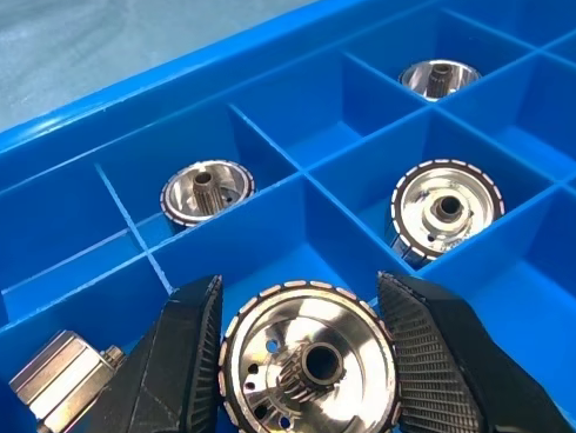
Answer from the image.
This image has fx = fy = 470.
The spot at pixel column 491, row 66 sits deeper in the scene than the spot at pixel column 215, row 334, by 12 centimetres.
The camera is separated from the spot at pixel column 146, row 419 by 6 centimetres.
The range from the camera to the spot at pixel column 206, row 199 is 16 centimetres.
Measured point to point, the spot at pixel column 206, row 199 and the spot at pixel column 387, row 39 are 11 centimetres apart.
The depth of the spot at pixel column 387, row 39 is 21 centimetres.
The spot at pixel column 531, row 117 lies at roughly 21 centimetres from the camera.
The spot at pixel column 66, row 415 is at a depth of 11 centimetres.
